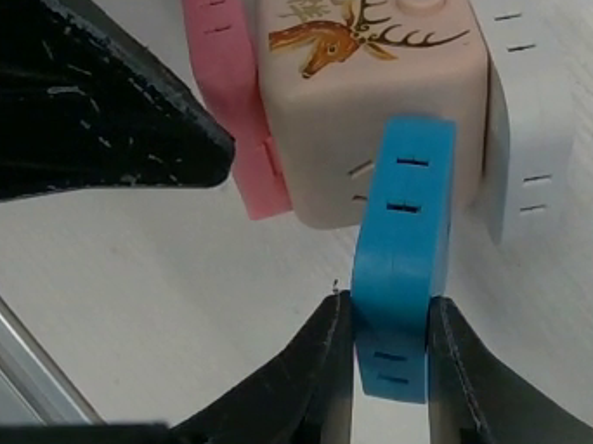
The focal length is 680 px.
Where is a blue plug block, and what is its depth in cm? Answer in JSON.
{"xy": [401, 267], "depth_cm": 13.6}
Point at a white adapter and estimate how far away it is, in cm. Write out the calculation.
Position in the image: (527, 143)
Opposite edges: (487, 117), (568, 115)
Size in pixels = √((568 − 487)² + (117 − 115)²) = 81 px
Real size ≈ 2.0 cm
Distance = focal length × real size ÷ size in pixels = 680 × 2.0 ÷ 81 = 16.8 cm
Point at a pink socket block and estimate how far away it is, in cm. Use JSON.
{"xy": [222, 59], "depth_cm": 17.7}
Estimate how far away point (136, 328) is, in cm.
27.0
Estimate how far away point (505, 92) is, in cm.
16.0
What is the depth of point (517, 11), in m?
0.172
